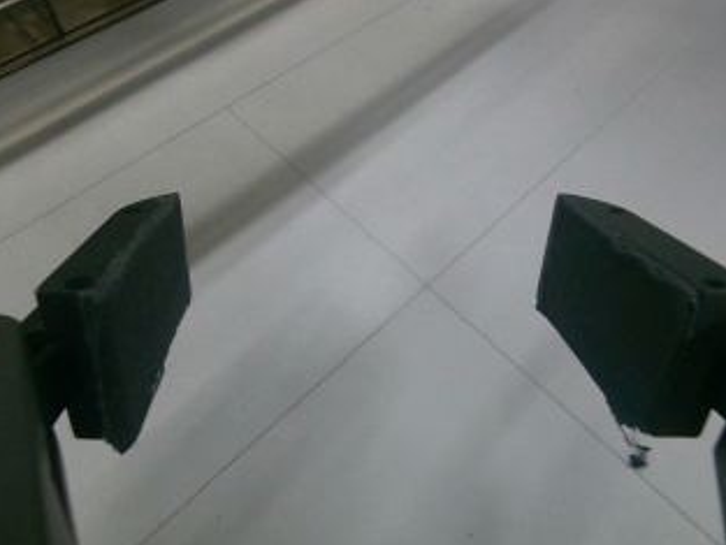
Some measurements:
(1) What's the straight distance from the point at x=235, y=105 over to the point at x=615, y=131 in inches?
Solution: 5.2 in
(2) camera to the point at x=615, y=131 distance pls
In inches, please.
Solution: 7.0 in
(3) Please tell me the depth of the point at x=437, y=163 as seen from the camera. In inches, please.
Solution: 6.5 in
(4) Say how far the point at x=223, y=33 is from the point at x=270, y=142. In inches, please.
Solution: 2.3 in
